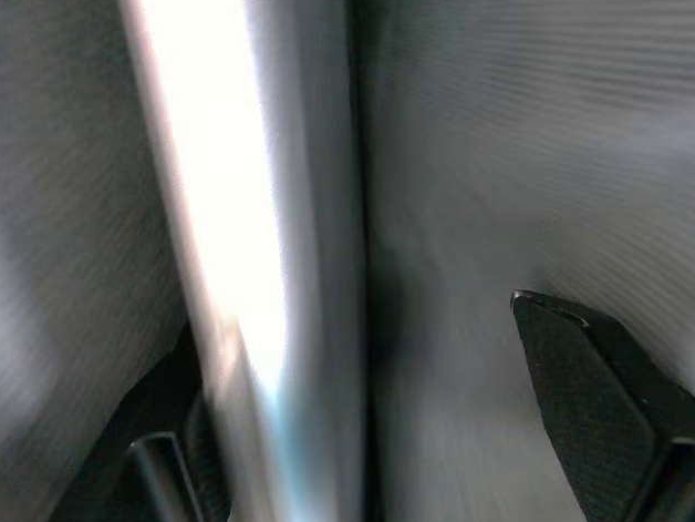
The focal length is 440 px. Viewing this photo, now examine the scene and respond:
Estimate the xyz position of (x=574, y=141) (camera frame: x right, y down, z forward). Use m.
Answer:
(0.046, -0.024, 0.088)

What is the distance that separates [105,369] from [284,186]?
4.2 centimetres

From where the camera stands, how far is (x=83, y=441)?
0.226 ft

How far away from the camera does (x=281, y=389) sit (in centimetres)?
7.0

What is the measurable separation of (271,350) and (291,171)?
28 millimetres

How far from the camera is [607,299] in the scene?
8.2 cm

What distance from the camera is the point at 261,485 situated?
7.3 cm

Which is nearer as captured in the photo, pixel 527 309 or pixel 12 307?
pixel 12 307

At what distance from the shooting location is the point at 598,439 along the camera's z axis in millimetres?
67

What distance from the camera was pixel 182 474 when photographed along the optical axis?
0.06m

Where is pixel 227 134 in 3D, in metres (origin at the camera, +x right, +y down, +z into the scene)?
(-0.017, -0.018, 0.062)

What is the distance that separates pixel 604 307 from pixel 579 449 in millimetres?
27

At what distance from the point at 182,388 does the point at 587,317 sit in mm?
68

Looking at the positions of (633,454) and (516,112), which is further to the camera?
(516,112)

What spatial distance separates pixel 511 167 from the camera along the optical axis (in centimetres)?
9.1

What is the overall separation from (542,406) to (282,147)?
0.225 ft

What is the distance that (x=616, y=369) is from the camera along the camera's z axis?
0.07 meters

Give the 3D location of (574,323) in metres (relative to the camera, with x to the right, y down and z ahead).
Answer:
(0.039, 0.011, 0.074)

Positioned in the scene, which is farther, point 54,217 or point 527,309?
point 527,309

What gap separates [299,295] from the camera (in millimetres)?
71
